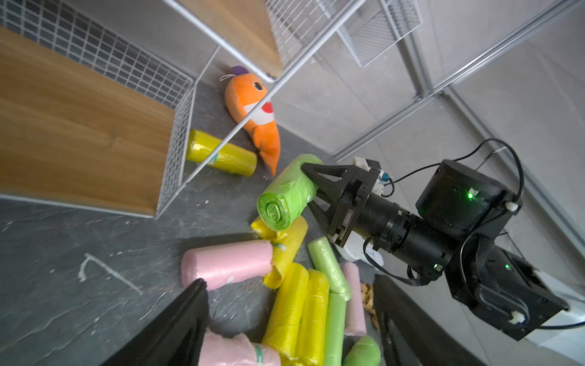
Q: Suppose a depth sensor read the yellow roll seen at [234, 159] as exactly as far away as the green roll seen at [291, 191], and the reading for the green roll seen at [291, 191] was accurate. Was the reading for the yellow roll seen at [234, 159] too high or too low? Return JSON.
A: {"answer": "too low"}
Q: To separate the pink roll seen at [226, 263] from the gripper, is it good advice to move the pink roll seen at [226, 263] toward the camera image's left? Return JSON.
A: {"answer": "yes"}
